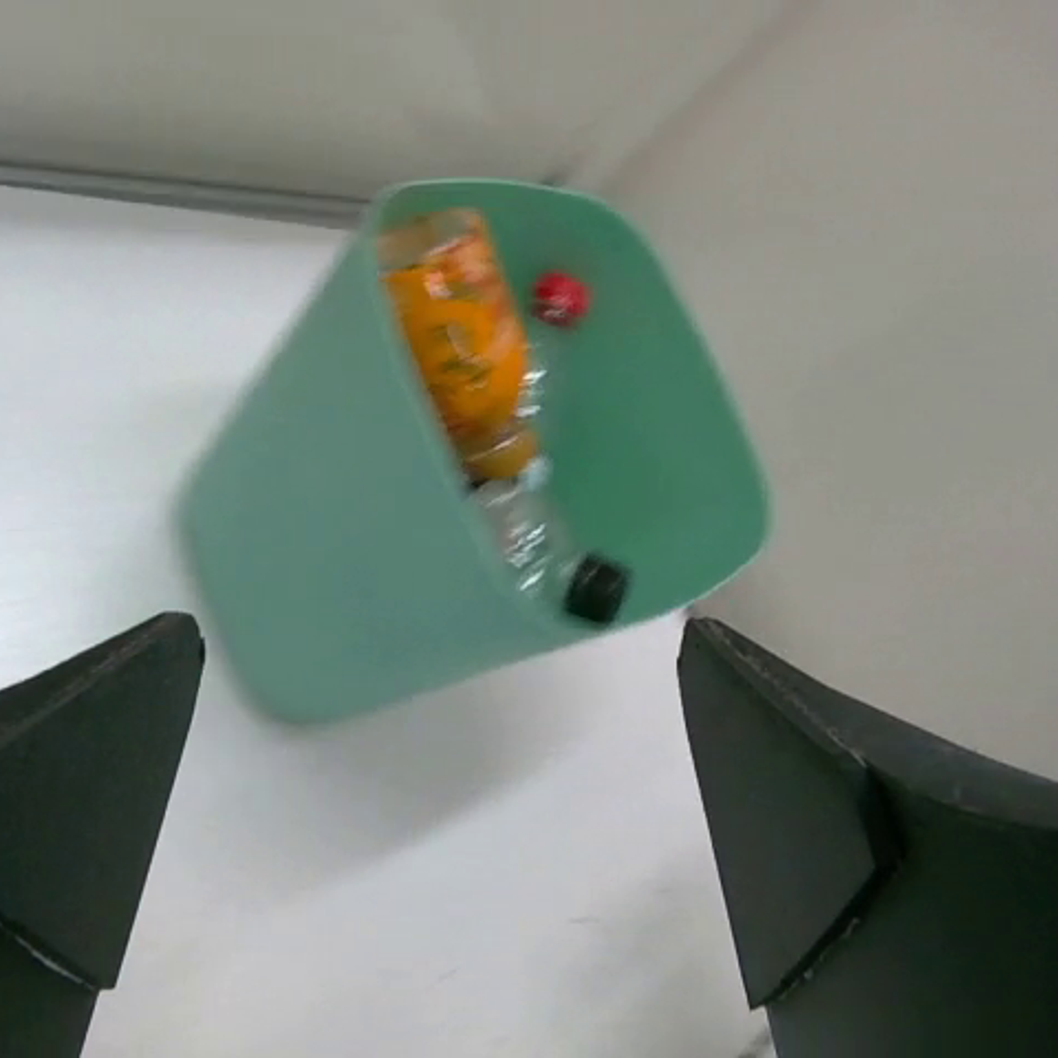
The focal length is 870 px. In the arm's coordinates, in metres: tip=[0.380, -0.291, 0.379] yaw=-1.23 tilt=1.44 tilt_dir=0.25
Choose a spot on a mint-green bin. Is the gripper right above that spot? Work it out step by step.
Mint-green bin: at (353, 574)
Where the gripper would land: (7, 878)
Offset right in the image ≈ 0.084 m
Offset up in the image ≈ 0.119 m
Image right, in the arm's axes = (cos(yaw), sin(yaw)) = (cos(-1.23), sin(-1.23)) = (0.334, -0.942)
Image up, in the arm's axes = (-sin(yaw), cos(yaw)) = (0.942, 0.334)
Move = offset right * image right + offset up * image up = 0.084 * (0.334, -0.942) + 0.119 * (0.942, 0.334) = (0.140, -0.039) m
Goal = tip + move = (0.380, -0.291) + (0.140, -0.039) = (0.520, -0.330) m
Distance to move = sqrt(0.140^2 + (-0.039)^2) = 0.145 m
Lined up (within 0.02 m)? 0.145 >= 0.02, so no
